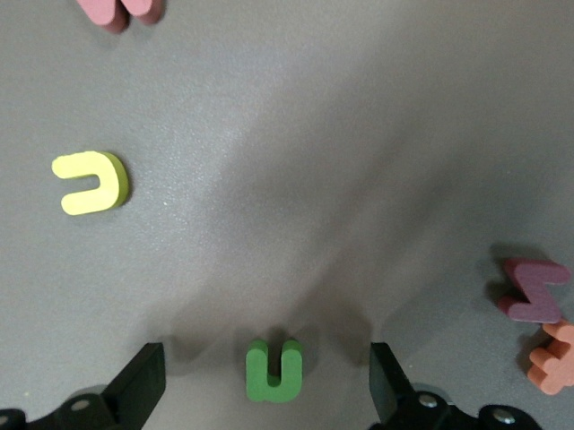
Estimate the distance between the camera and pixel (102, 263).
14.5 centimeters
Estimate the distance between the camera and pixel (334, 362).
15.0 centimeters
Estimate the distance between the camera and pixel (180, 143).
13.8 centimeters
